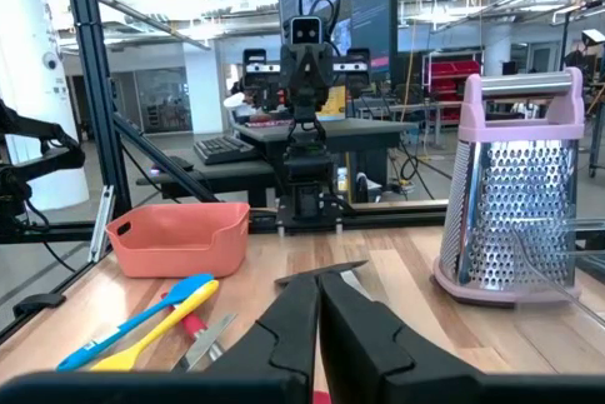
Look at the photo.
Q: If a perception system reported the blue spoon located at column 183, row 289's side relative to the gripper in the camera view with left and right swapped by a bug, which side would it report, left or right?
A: Right
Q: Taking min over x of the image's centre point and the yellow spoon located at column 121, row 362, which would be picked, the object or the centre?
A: The object
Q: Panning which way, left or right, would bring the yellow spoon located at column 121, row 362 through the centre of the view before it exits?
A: Left
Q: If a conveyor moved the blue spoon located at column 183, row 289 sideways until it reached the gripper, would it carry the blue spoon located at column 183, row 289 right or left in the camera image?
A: Right
